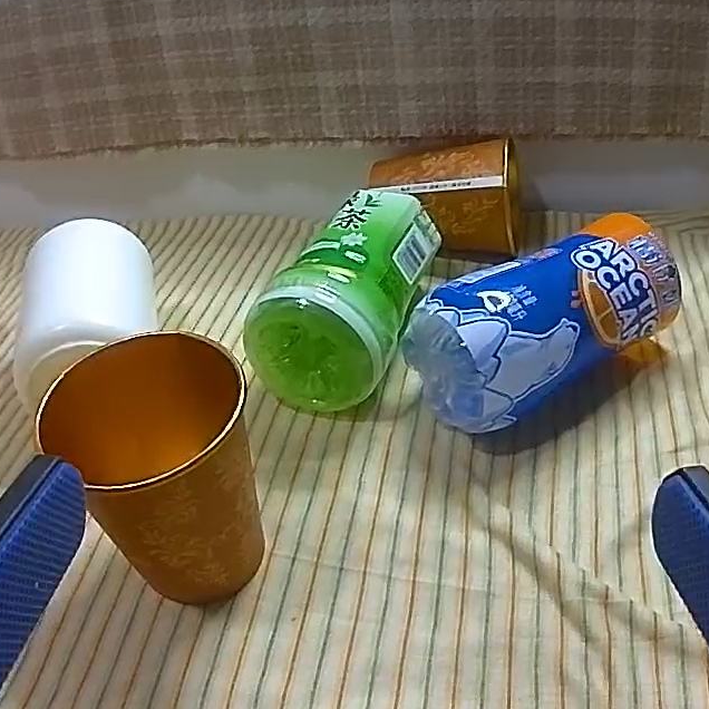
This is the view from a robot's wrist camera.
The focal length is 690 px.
1. How broad is the green bottle?
[1] 0.27 metres [2] 0.13 metres [3] 0.56 metres [4] 0.06 metres
[4] 0.06 metres
2. how far away is the white cup from the camera in this shot
[1] 0.21 metres [2] 0.46 metres [3] 0.31 metres
[3] 0.31 metres
